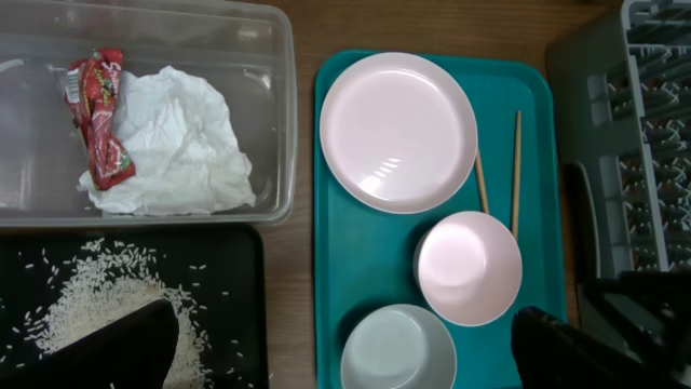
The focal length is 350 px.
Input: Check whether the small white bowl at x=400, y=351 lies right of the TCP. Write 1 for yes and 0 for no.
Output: 1
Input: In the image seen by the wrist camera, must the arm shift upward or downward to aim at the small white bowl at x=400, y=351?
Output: down
